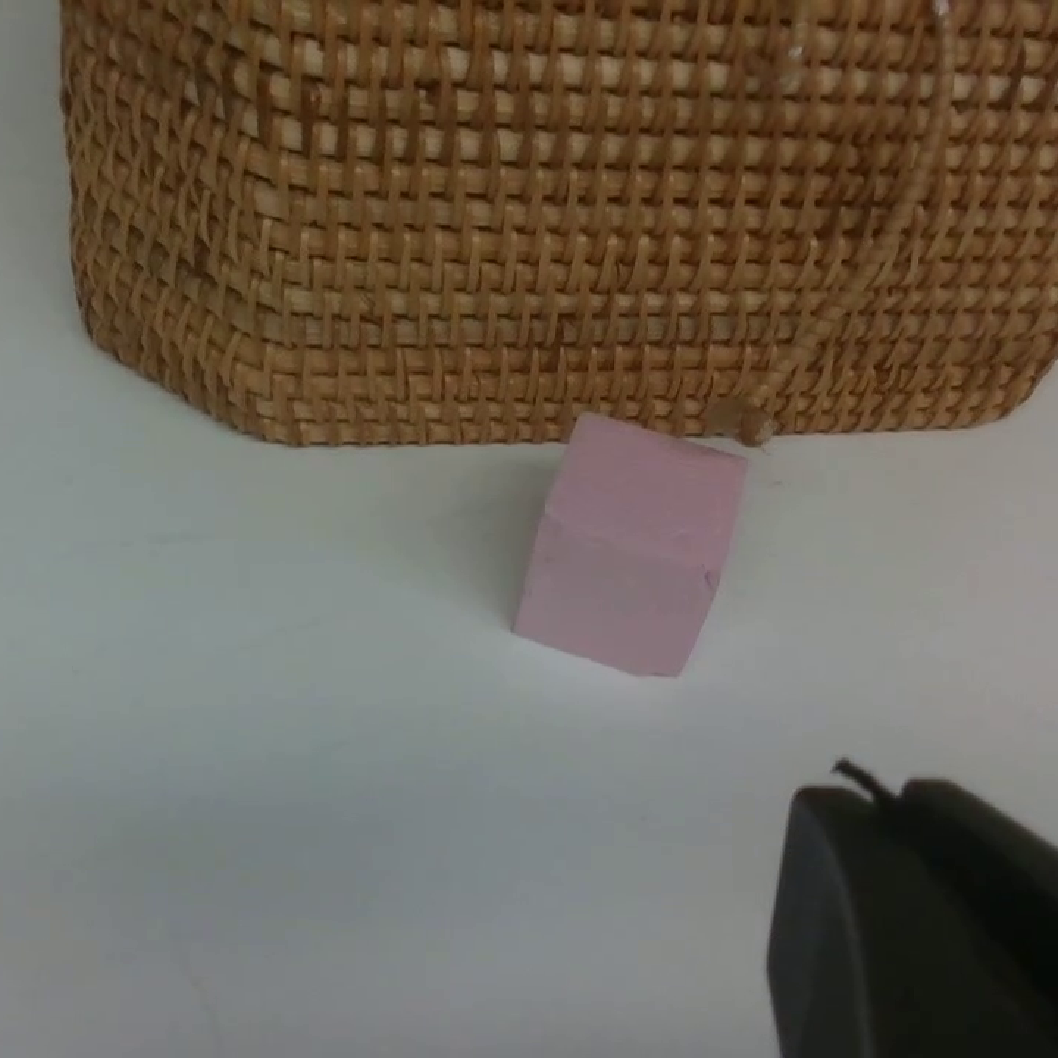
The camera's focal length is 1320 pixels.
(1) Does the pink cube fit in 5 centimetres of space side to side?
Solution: Yes
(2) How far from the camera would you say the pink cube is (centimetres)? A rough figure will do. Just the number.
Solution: 25
